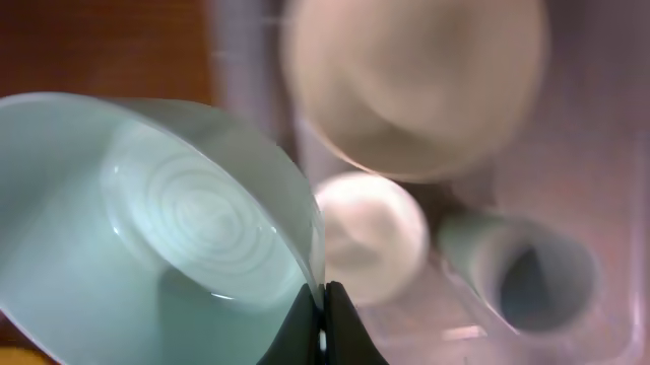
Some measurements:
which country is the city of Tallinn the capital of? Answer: Tallinn is the capital of Estonia.
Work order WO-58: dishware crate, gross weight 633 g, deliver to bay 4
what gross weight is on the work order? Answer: 633 g
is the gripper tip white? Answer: no, it's black
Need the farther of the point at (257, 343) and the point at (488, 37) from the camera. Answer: point at (488, 37)
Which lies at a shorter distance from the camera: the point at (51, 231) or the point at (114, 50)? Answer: point at (51, 231)
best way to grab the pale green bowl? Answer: pinch it gently by the rim
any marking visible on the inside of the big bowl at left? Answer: Yes, a round ring shape shows at the bottom of the bowl.
